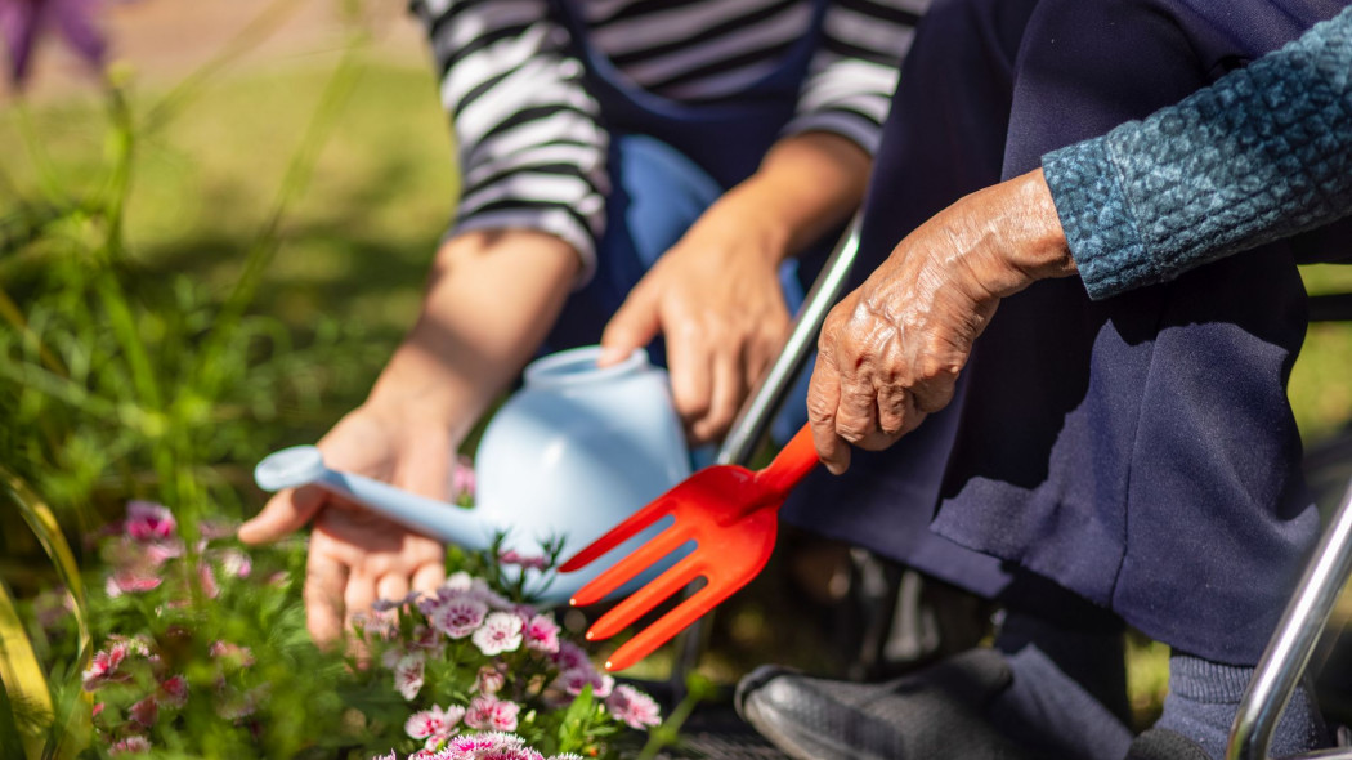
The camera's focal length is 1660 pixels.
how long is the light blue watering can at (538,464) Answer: Around 26.7 cm long.
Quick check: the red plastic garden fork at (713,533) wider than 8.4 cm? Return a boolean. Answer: False
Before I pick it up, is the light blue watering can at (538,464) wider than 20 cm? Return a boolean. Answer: False
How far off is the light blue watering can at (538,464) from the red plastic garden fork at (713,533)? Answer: Best guess: 16.1 cm.
